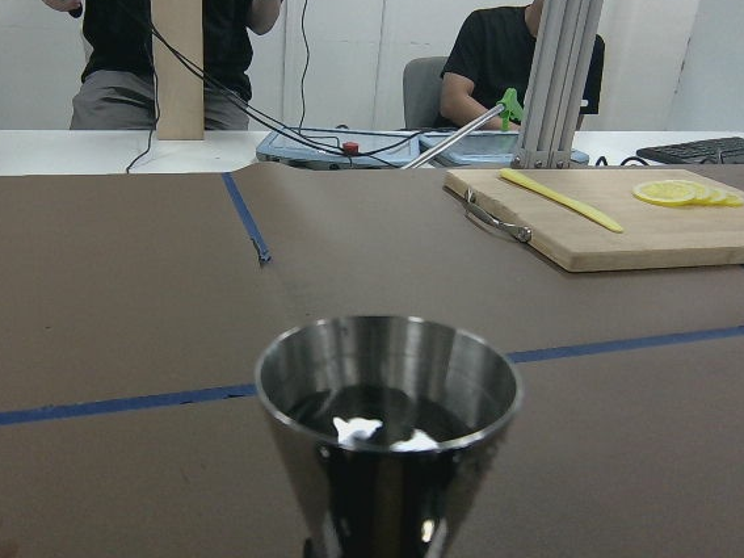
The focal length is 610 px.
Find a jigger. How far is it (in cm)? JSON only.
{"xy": [389, 410], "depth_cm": 13.8}
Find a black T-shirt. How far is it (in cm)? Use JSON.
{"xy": [494, 46], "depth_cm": 184.5}
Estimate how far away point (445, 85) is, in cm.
188.8
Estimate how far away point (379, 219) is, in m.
0.570
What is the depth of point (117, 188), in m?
0.608
